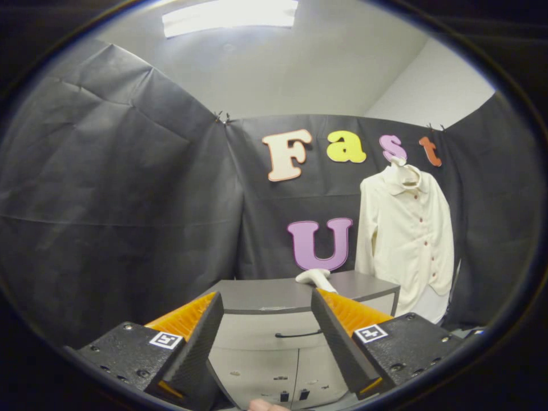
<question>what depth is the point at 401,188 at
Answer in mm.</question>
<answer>554 millimeters.</answer>
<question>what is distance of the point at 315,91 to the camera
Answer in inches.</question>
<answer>79.4 inches.</answer>
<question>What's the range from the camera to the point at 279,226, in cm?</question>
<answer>91.2 centimeters.</answer>
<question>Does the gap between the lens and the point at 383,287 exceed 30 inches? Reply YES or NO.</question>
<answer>NO.</answer>
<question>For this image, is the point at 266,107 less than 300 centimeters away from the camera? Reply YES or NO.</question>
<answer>YES.</answer>
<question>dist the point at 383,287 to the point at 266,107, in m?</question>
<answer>2.583 meters.</answer>
